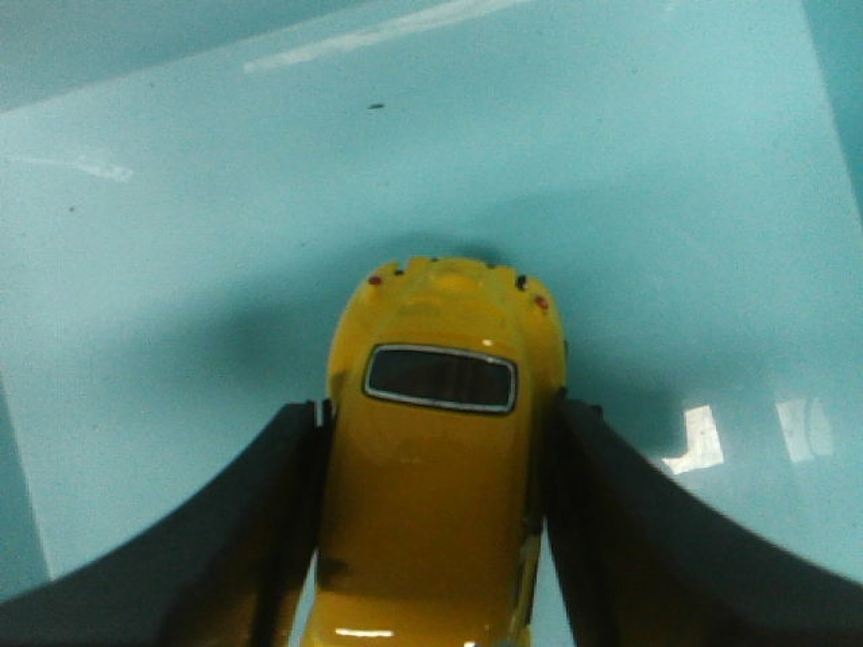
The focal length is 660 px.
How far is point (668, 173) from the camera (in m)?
0.164
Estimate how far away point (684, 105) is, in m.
0.163
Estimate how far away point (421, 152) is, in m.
0.170
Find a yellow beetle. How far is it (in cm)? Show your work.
Pixel: (448, 374)
Endpoints: (332, 447), (537, 466)
Size in pixels = √((537 − 332)² + (466 − 447)²) = 206 px
Real size ≈ 3.5 cm
Distance = focal length × real size / size in pixels = 660 × 3.5 / 206 = 11.2 cm
